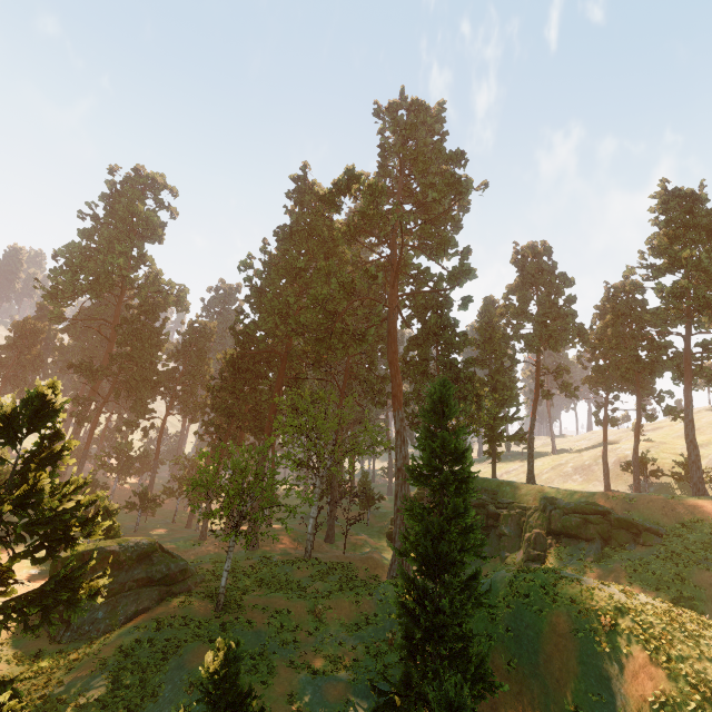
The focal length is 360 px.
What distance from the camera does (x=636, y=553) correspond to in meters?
25.3

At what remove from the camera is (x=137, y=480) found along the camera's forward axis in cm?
6694

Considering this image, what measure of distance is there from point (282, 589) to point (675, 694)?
23496mm

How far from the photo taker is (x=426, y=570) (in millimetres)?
15695

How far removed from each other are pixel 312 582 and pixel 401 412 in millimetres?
15737

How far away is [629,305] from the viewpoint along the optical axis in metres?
38.9

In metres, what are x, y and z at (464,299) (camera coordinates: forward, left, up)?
(40.12, -12.23, 6.33)

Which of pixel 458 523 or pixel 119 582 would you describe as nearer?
pixel 458 523

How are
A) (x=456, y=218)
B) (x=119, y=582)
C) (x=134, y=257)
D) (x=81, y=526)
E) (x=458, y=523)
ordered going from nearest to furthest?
(x=81, y=526) → (x=458, y=523) → (x=119, y=582) → (x=456, y=218) → (x=134, y=257)

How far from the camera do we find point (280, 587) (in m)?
28.1

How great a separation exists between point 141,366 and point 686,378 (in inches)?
2537

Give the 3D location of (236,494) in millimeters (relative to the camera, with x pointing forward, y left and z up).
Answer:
(21203, 7123, -8249)

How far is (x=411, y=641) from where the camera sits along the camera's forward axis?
51.3ft

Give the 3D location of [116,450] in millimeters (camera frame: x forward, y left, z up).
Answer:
(51781, 34871, -13673)

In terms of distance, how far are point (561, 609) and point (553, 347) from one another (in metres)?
29.0

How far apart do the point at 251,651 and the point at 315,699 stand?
13.9ft

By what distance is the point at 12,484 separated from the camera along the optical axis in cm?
1388

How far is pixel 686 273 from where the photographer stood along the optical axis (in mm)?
32812

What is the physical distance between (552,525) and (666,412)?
18967 millimetres

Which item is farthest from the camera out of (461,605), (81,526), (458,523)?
(458,523)

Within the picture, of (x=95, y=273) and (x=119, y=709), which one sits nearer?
(x=119, y=709)

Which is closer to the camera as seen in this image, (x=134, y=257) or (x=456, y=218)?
(x=456, y=218)

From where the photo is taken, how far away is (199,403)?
51.2 m
